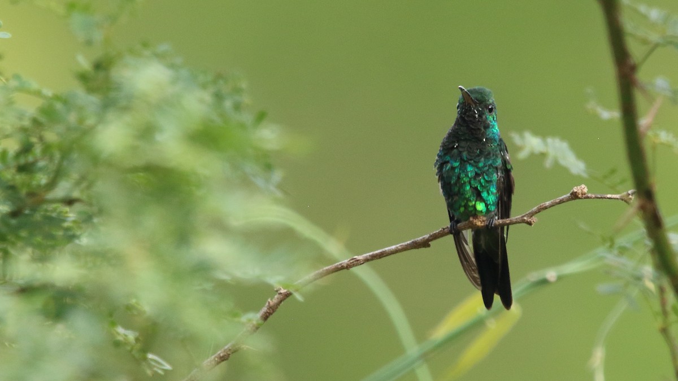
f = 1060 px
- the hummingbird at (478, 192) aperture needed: 2.6cm
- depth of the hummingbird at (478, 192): 40.2cm
